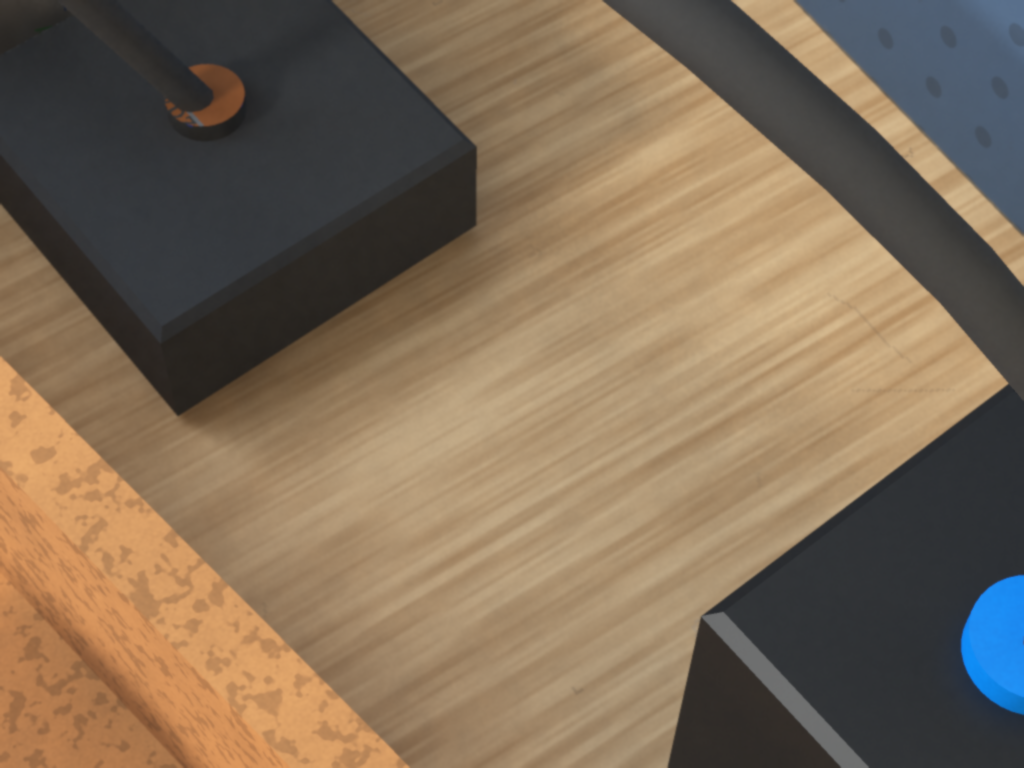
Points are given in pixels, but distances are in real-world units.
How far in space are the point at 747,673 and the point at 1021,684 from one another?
0.035m

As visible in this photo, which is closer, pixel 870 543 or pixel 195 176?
pixel 870 543

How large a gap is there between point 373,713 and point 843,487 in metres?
0.107

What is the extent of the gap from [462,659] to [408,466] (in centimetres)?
4.4

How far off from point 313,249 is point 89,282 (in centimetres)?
4.8

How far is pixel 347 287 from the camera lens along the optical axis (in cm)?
43.9

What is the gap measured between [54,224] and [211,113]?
3.9 centimetres

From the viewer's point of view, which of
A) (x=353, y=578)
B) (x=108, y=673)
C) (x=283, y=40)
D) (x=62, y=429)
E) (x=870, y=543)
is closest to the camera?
(x=870, y=543)

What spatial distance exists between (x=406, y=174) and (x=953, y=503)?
0.567 feet

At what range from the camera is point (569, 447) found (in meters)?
0.431

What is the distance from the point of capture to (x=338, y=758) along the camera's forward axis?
0.315 metres

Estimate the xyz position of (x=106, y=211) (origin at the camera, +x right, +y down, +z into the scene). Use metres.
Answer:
(-0.082, -0.035, 0.420)

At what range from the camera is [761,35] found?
0.663 ft

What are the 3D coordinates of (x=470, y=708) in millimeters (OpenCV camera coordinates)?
(-8, 62, 400)

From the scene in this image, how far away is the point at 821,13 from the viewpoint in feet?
1.966

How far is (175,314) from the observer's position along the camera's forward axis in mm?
408

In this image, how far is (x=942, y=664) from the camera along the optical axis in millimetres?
274

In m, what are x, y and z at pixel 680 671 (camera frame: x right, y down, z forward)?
(0.033, 0.056, 0.405)

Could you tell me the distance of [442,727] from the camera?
398 mm

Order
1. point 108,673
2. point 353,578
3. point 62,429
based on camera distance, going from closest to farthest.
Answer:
point 62,429, point 108,673, point 353,578

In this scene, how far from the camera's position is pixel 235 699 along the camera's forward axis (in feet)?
1.049

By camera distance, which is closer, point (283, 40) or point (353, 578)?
point (353, 578)

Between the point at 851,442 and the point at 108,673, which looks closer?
the point at 108,673
